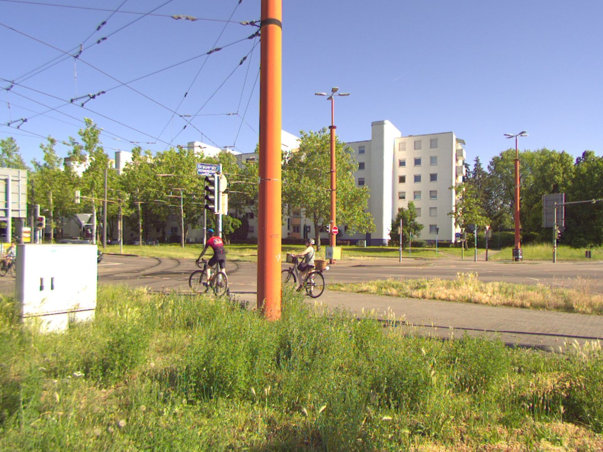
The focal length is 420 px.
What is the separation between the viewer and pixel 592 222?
58106 millimetres

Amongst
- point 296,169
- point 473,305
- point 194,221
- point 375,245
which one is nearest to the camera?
point 473,305

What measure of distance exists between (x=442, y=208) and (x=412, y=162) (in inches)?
362

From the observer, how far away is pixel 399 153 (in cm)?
7402

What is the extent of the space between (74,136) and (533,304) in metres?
46.8

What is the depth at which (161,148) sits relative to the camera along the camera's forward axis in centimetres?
6253

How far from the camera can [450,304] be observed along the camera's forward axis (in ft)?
32.8

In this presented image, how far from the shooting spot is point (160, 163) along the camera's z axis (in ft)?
204

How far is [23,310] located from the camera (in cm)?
632

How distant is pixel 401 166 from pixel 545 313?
66949mm

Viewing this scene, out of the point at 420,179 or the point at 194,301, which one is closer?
the point at 194,301

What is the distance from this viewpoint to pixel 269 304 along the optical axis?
7.51 meters

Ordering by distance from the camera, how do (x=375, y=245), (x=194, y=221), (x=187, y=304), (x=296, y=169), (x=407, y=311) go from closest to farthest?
(x=187, y=304) → (x=407, y=311) → (x=296, y=169) → (x=375, y=245) → (x=194, y=221)

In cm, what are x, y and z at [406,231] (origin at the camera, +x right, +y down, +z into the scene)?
(1460, 70, 5915)

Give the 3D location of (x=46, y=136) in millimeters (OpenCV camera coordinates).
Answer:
(-30800, -10341, 50299)

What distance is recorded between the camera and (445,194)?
231ft

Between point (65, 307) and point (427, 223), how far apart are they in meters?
69.6

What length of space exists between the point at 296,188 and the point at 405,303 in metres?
43.7

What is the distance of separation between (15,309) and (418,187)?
7070cm

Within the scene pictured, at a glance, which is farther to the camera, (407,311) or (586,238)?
(586,238)

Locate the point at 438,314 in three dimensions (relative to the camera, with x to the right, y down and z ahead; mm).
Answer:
(2794, 1734, 8623)

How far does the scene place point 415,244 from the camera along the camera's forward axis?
6291cm

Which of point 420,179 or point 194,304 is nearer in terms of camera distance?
point 194,304
